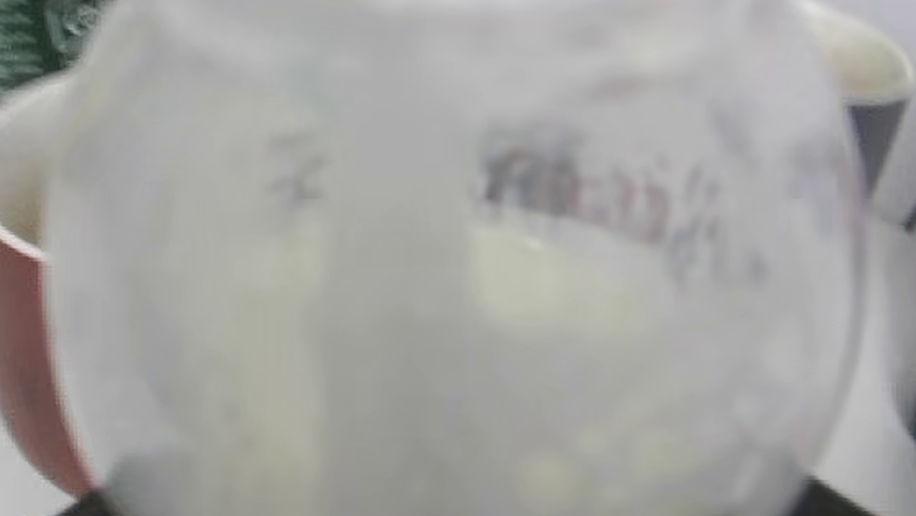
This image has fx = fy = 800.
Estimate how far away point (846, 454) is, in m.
0.251
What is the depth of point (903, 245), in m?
0.340
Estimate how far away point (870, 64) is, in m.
0.286
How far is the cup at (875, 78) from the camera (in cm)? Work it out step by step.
Real size: about 2.5 cm
Edges: (842, 91), (911, 65)
Size in the image = sqrt((911 - 842)^2 + (91 - 65)^2) = 74 px
Depth = focal length * real size / size in the image = 800 * 2.5 / 74 = 27.0 cm
